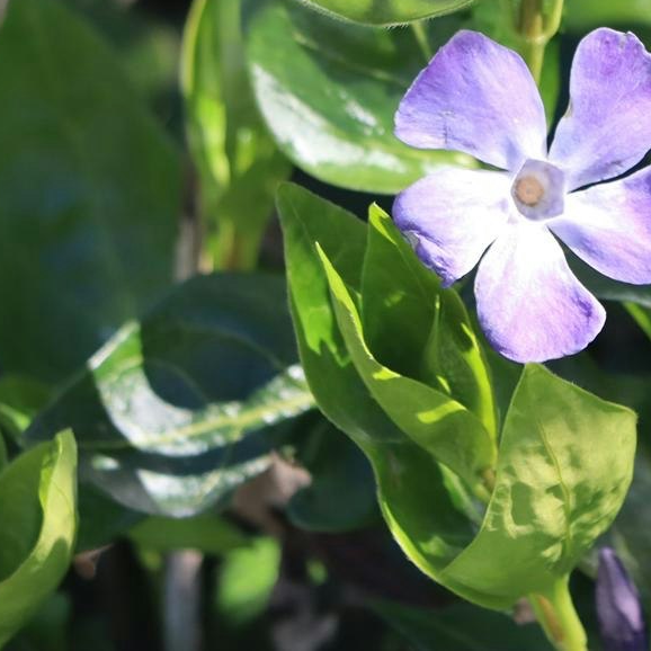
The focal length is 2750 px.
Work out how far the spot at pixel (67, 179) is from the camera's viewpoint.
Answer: around 49.5 cm
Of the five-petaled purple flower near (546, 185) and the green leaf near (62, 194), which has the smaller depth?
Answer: the five-petaled purple flower
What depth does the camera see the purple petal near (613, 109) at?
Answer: around 37.1 cm
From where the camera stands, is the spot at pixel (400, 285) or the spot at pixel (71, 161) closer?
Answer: the spot at pixel (400, 285)
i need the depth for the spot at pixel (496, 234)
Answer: around 36.9 cm
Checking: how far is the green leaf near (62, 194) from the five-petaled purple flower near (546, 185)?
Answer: around 14.3 cm
